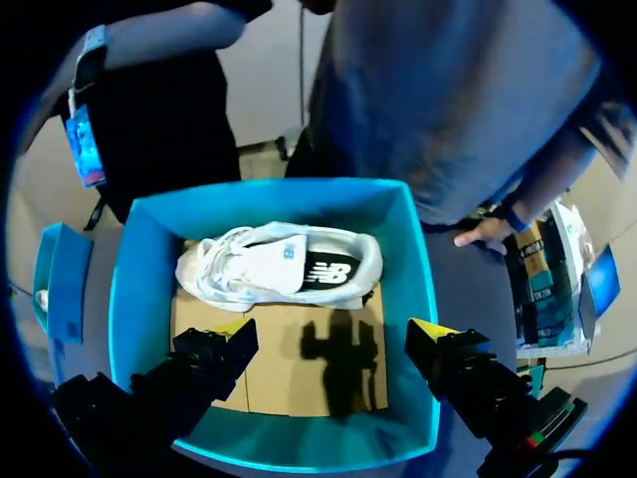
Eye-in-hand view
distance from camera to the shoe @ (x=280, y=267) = 8 inches
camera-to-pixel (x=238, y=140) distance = 50 inches
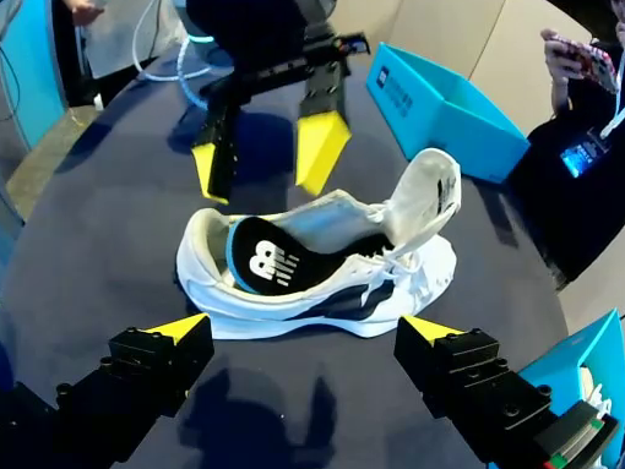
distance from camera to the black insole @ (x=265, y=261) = 7 inches
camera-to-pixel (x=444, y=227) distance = 15 inches
